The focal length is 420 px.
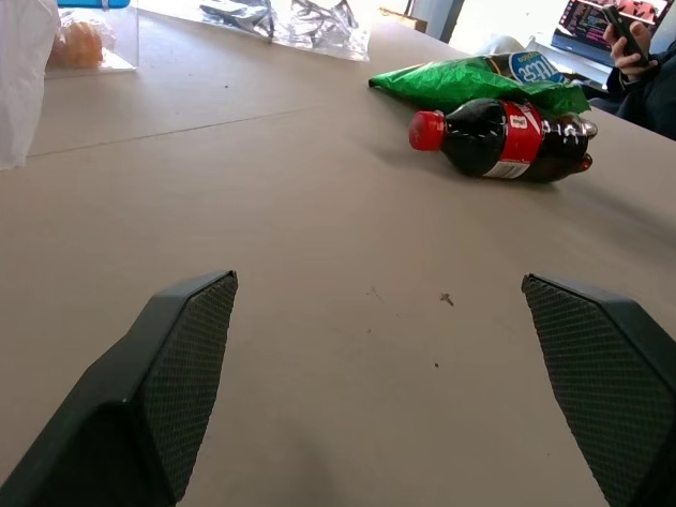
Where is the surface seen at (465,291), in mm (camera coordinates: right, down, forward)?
(62, 18, 208)

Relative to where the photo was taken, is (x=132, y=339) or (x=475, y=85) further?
(x=475, y=85)

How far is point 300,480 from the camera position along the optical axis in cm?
11.7

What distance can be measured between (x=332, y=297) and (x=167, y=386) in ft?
0.396

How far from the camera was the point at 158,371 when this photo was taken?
6.3cm

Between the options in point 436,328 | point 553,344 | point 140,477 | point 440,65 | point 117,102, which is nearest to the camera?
point 140,477

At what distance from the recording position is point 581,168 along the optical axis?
354 millimetres

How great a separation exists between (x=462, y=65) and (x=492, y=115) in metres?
0.105

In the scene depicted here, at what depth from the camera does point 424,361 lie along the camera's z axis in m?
0.167

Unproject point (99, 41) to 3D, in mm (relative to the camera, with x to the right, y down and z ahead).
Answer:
(-188, -167, 327)

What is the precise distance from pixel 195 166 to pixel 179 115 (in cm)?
7.4

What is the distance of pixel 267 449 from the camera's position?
0.398 feet

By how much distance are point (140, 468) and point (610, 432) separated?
0.077m

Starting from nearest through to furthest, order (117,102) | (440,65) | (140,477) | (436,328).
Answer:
(140,477)
(436,328)
(117,102)
(440,65)

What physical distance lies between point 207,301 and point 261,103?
0.291m

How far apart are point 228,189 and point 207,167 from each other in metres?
0.025

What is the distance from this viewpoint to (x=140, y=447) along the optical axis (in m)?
0.061

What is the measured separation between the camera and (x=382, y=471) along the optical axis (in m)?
0.127

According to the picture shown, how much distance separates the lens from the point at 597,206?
33.0 cm

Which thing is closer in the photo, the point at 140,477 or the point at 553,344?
the point at 140,477

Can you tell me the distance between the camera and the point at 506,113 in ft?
1.045

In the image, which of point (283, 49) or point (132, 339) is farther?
point (283, 49)

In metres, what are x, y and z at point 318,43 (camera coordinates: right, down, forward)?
(-0.024, -0.254, 0.508)
